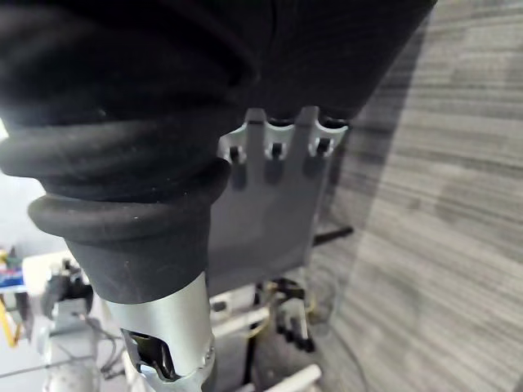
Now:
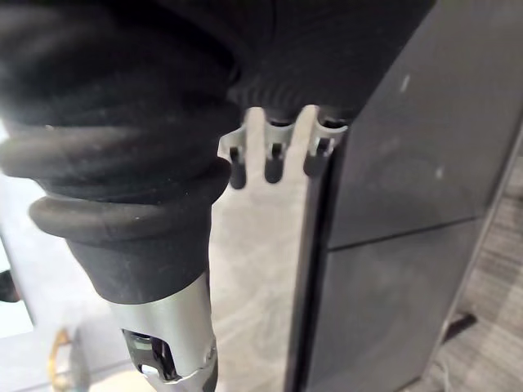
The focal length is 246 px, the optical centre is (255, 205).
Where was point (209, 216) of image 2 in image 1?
on the gripper
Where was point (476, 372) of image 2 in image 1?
[356, 273]
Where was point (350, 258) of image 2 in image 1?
hidden
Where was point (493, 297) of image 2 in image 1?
[362, 210]
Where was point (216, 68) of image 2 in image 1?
on the gripper
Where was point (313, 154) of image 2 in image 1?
on the gripper
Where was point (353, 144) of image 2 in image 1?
hidden
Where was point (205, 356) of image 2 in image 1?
on the gripper
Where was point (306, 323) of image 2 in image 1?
hidden
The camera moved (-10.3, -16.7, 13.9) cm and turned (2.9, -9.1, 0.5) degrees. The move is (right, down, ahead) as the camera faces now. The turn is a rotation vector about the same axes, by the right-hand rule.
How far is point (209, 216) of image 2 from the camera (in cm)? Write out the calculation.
Same point in image 1: it moves with the camera, so can't triangulate
Depth ≈ 8.7 cm
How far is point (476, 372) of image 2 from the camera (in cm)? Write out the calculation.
Same point in image 1: (356, 273)
Lens distortion: too large to triangulate
Depth ≈ 62.4 cm
